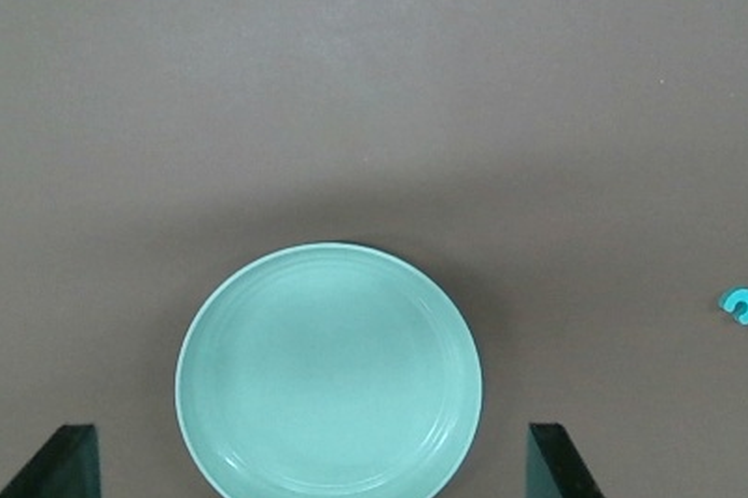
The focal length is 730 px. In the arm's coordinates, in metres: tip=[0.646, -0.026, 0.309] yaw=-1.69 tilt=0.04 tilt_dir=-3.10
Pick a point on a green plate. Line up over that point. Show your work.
Green plate: pixel (331, 377)
Going straight down, the gripper lands at: (342, 201)
Gap right in the image ≈ -0.011 m
Gap up in the image ≈ -0.118 m
Image right, in the arm's axes = (cos(yaw), sin(yaw)) = (cos(-1.69), sin(-1.69)) = (-0.119, -0.993)
Image up, in the arm's axes = (-sin(yaw), cos(yaw)) = (0.993, -0.119)
Move = gap right × image right + gap up × image up = -0.011 × (-0.119, -0.993) + (-0.118) × (0.993, -0.119) = (-0.116, 0.025) m
Target = tip + move = (0.646, -0.026) + (-0.116, 0.025) = (0.530, -0.001) m
Length of the move = √((-0.116)² + 0.025²) = 0.119 m
Lined up before moving (within 0.02 m)? 0.119 ≥ 0.02, so no
